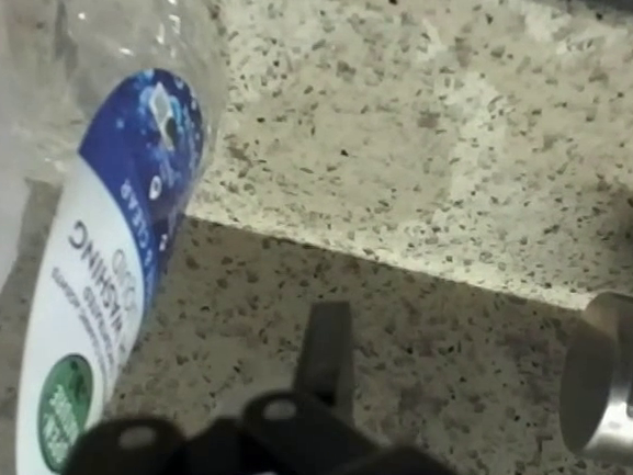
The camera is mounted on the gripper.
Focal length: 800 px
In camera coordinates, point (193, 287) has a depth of 28 cm.
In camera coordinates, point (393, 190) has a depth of 27 cm.
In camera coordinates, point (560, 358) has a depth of 28 cm.
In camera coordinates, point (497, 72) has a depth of 23 cm.
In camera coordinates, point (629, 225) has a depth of 26 cm.
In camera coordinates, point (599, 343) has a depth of 22 cm.
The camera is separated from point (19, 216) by 20 cm.
